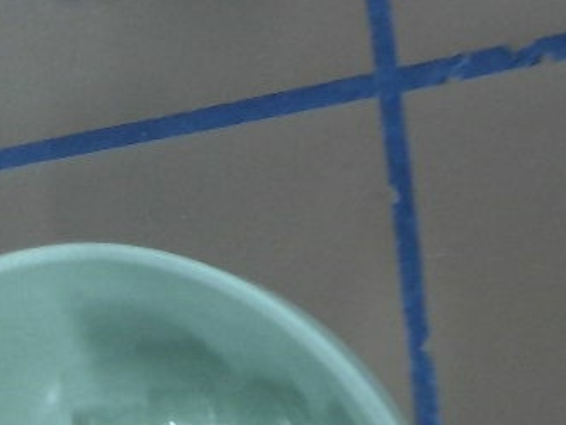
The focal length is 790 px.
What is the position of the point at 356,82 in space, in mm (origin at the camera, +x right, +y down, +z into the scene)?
(30, -53, 317)

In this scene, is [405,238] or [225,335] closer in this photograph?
[225,335]

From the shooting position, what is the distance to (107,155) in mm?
370

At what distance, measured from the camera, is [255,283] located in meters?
0.336

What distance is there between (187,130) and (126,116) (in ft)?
0.107

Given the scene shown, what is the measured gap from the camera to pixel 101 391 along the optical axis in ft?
0.655

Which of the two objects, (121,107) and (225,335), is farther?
(121,107)

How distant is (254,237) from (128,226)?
63 mm

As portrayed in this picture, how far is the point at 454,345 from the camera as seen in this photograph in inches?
11.85

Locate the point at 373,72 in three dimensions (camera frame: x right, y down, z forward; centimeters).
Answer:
(3.6, -5.7, 31.3)

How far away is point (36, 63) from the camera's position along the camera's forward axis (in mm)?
387

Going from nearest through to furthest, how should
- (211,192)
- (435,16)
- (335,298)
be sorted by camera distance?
(435,16)
(335,298)
(211,192)

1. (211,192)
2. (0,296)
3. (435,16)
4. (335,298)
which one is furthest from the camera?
(211,192)

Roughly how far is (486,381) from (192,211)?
144mm

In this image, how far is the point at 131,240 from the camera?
14.36 inches

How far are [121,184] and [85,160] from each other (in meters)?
0.023

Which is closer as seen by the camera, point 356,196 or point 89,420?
point 89,420

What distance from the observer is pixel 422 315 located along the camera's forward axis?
0.306 m

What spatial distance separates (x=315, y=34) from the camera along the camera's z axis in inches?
12.77

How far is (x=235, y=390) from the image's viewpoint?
7.74 inches

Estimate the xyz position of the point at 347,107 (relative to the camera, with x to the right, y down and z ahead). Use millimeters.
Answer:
(26, -43, 318)

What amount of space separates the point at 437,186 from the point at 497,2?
75 millimetres

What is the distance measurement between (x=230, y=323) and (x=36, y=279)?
0.045m
